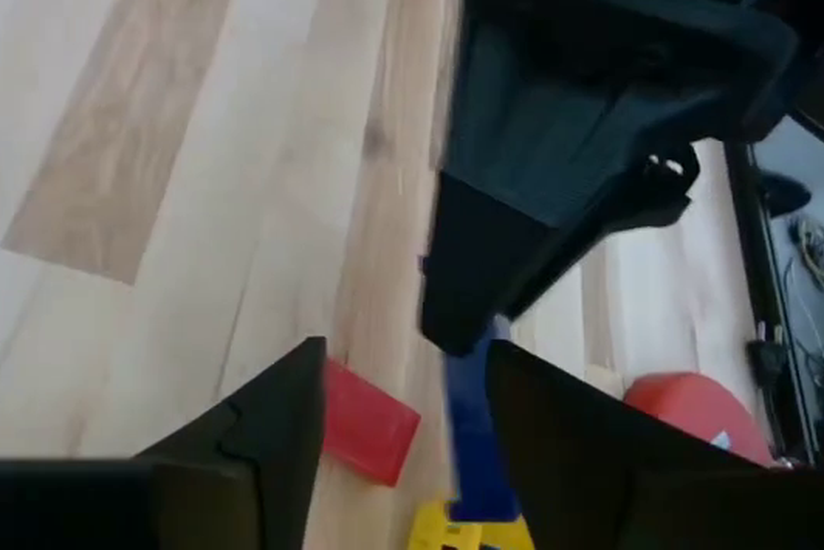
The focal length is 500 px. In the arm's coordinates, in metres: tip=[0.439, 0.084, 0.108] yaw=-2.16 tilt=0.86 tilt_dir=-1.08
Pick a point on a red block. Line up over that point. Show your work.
Red block: pixel (372, 423)
Going straight down, the gripper lands at: (246, 412)
Offset right in the image ≈ 0.051 m
Offset up in the image ≈ -0.003 m
Image right, in the arm's axes = (cos(yaw), sin(yaw)) = (cos(-2.16), sin(-2.16)) = (-0.556, -0.831)
Image up, in the arm's axes = (-sin(yaw), cos(yaw)) = (0.831, -0.556)
Move = offset right · image right + offset up · image up = 0.051 · (-0.556, -0.831) + (-0.003) · (0.831, -0.556) = (-0.031, -0.041) m
New position = tip + move = (0.439, 0.084) + (-0.031, -0.041) = (0.408, 0.043) m
Distance to move = √((-0.031)² + (-0.041)²) = 0.051 m
Lined up before the move (within 0.02 m)? 0.051 ≥ 0.02, so no
